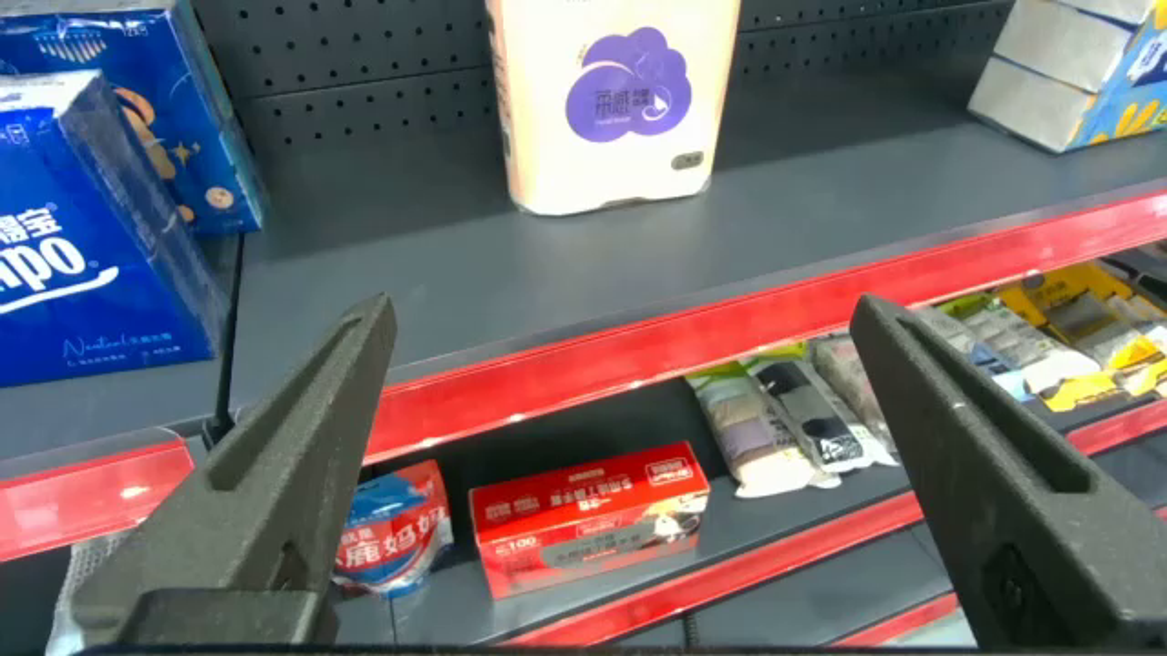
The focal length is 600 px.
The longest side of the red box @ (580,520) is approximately 23 centimeters.
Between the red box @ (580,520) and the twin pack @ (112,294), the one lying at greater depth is the red box.
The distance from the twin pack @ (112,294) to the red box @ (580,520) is 42 centimeters.
